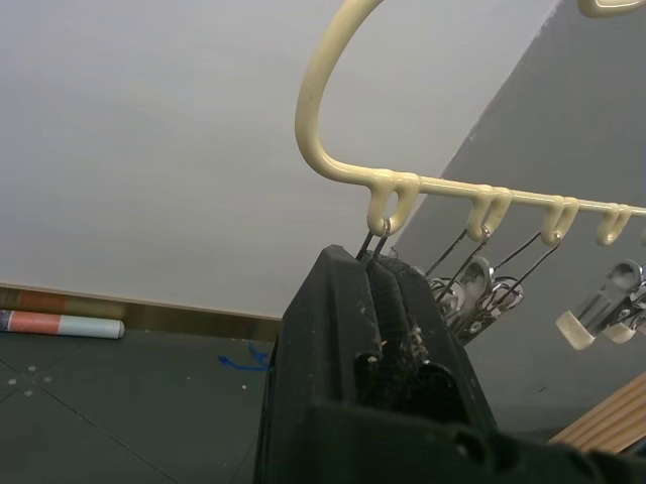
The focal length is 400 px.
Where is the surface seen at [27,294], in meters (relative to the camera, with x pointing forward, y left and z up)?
(0.852, 0.660, -0.113)

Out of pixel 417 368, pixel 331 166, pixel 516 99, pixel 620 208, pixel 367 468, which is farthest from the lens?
pixel 516 99

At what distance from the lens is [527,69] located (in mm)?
866

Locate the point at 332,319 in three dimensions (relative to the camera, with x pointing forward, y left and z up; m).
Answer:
(0.067, -0.001, -0.013)

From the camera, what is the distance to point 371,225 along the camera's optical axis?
111 mm

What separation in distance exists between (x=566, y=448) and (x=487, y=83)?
98.9cm

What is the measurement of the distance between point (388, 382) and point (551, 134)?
3.117 ft

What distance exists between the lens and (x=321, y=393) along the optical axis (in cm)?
5.9

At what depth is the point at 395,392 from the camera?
0.213 ft

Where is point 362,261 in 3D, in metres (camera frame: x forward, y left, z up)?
(0.090, -0.008, -0.004)

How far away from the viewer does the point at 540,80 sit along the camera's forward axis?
0.847 meters

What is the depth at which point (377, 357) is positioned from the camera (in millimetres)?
64

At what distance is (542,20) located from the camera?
2.811 ft

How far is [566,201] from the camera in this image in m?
0.152

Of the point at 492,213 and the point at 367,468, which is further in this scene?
the point at 492,213

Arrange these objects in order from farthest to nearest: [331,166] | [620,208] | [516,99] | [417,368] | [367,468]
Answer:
[516,99], [620,208], [331,166], [417,368], [367,468]

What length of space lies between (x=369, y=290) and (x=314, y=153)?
0.044 m

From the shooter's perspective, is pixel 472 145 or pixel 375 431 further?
pixel 472 145

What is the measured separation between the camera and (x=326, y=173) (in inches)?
4.13

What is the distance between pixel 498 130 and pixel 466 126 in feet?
0.258

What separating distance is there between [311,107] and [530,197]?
8.8 cm

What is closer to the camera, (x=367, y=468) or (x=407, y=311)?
(x=367, y=468)

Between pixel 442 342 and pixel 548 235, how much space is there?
126 mm
